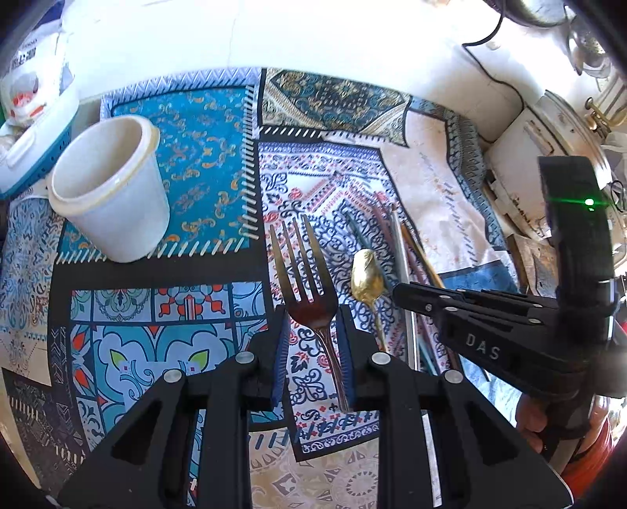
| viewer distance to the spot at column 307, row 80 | 0.269 m |
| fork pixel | column 313, row 312 |
